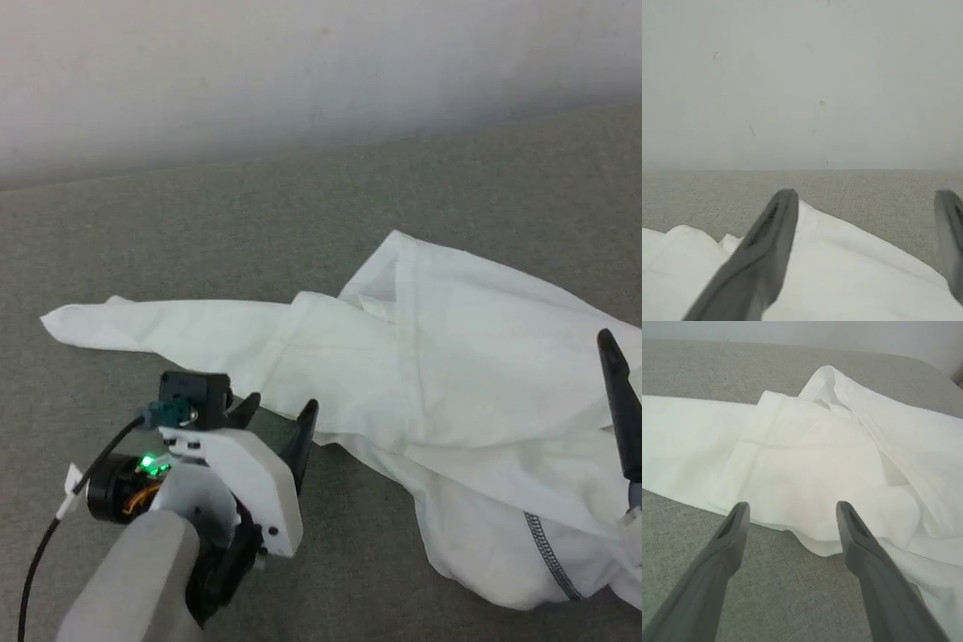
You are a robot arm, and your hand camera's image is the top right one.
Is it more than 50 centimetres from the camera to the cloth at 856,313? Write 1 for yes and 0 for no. 0
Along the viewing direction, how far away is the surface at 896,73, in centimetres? 51.4
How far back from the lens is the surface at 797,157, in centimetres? 62.4
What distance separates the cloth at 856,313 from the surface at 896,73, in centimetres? 37.8
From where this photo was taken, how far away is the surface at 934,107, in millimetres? 522
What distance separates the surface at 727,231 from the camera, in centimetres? 36.9
